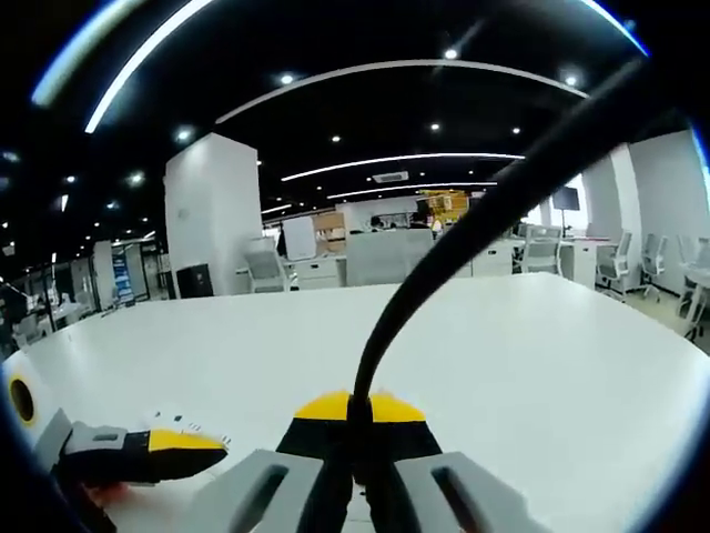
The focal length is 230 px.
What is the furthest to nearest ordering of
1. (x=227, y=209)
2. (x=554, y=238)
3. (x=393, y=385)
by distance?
(x=227, y=209)
(x=554, y=238)
(x=393, y=385)

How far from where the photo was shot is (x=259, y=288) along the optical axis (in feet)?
7.63

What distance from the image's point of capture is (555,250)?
1638mm

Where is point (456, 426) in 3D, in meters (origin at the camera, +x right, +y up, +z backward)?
(0.078, -0.115, -0.150)

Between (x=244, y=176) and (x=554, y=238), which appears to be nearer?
(x=554, y=238)

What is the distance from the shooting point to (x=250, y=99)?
196.7 cm

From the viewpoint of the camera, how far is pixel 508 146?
3724mm

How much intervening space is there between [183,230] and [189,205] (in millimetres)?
324

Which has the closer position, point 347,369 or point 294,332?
point 347,369

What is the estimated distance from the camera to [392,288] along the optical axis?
64.7 cm

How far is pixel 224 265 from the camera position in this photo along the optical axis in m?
2.44

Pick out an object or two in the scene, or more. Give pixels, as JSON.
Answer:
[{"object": "cable", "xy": [445, 249]}]

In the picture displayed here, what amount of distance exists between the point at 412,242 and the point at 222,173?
2.60 metres

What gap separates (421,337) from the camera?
32.6cm

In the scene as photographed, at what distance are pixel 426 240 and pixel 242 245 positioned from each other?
8.214 ft

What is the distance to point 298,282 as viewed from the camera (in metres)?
2.20

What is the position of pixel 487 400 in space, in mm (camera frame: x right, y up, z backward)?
(116, -106, -170)

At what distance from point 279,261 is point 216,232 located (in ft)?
3.24
